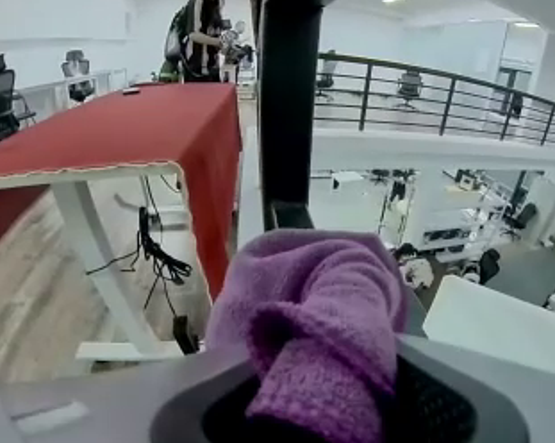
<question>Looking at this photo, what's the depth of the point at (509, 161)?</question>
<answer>3.13m</answer>
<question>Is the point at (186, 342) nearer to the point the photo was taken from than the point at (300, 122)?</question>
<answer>no</answer>
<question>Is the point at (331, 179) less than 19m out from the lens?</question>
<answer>yes</answer>
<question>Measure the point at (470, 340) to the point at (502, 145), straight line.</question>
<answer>3.14m</answer>
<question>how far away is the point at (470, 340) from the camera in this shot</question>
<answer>1.71m</answer>
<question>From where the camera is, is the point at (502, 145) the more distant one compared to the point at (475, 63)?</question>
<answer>no</answer>
